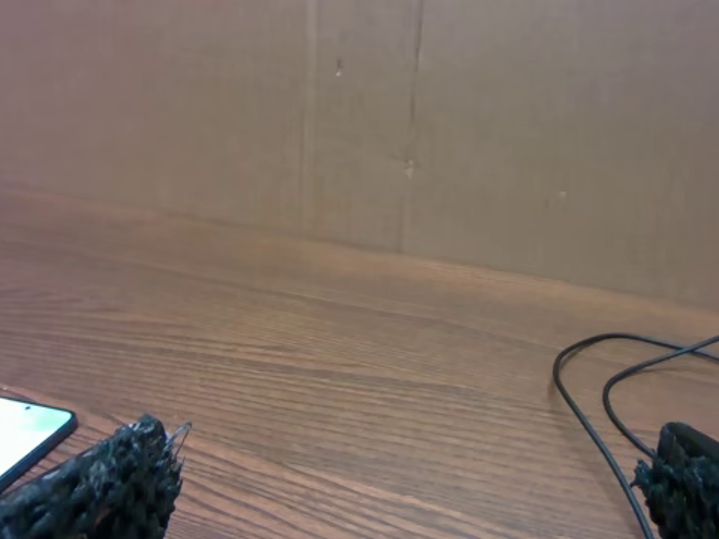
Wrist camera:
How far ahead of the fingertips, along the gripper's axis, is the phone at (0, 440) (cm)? about 16.2 cm
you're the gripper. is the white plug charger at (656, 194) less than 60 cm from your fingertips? I don't see the white plug charger anywhere in the frame.
